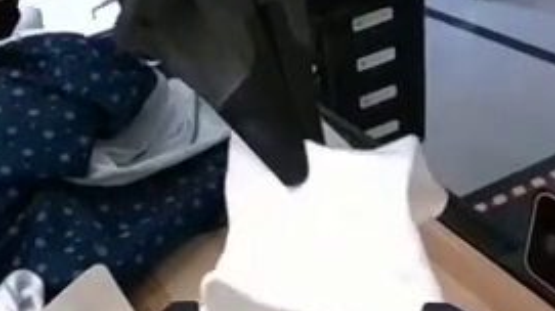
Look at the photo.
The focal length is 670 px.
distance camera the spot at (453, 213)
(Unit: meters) 0.345 meters
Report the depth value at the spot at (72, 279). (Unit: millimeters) 299 millimeters
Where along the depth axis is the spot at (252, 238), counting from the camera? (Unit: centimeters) 20.8 centimeters
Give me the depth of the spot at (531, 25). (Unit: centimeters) 258.1 centimeters
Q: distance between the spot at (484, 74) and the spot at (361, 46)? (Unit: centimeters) 173.9 centimeters
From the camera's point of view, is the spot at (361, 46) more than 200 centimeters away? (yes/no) no
